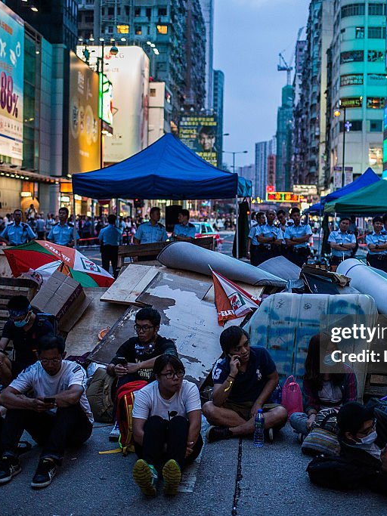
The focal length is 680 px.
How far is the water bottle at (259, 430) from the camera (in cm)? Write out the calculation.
Edge pixels: (259, 408), (258, 446)
Physical span: about 34.2 cm
Span in the image = sqrt((259 - 258)^2 + (446 - 408)^2) = 38 px
Distance from the camera = focal length * physical span / span in the image = 680 * 34.2 / 38 = 612.0 cm
